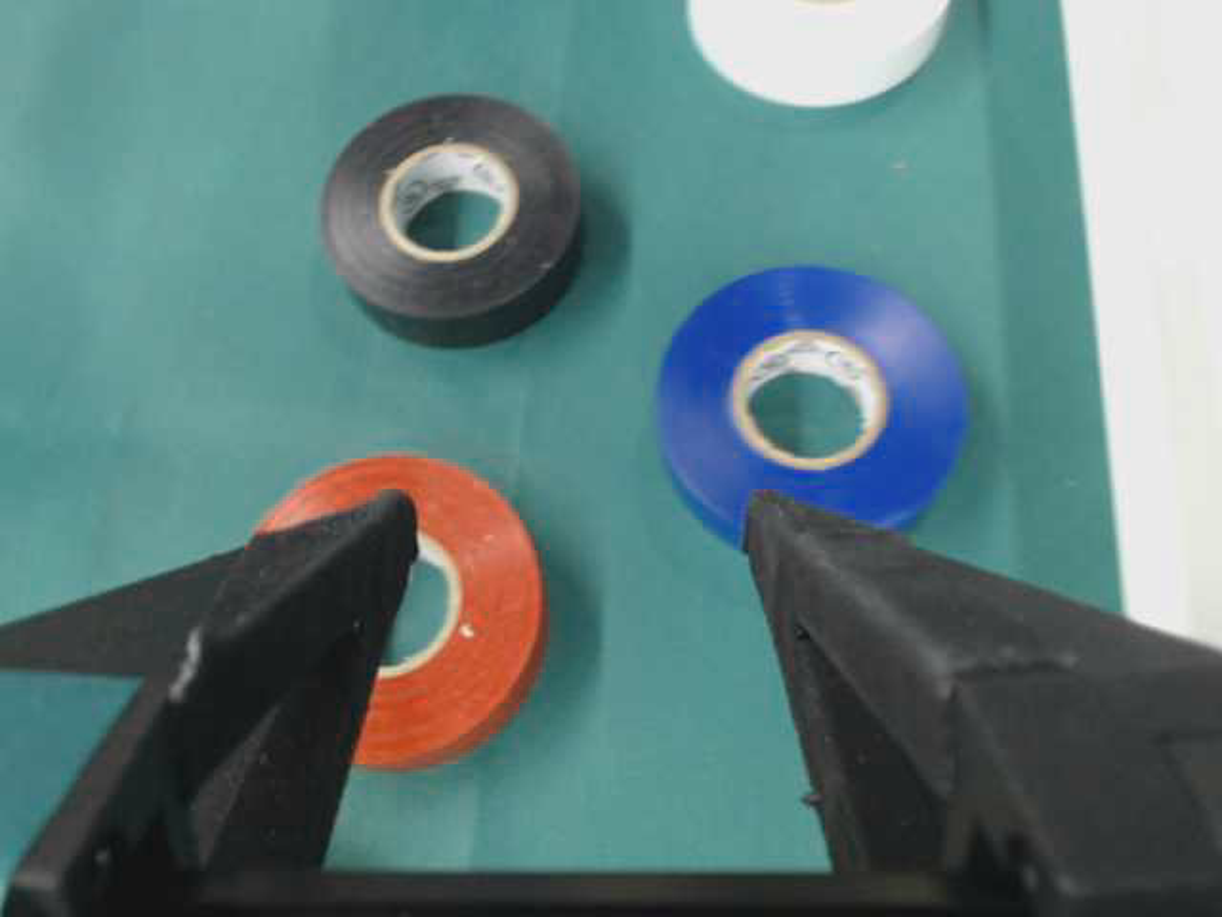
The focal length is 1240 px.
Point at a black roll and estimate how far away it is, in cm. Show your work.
Pixel: (472, 295)
Edges: (323, 220), (577, 220)
Apparent size = 577 − 323 = 254 px
Physical size ≈ 6.8 cm
Depth = focal length × physical size / apparent size = 1240 × 6.8 / 254 = 33.2 cm
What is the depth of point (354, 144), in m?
0.34
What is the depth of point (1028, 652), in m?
0.09
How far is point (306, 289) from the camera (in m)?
0.34
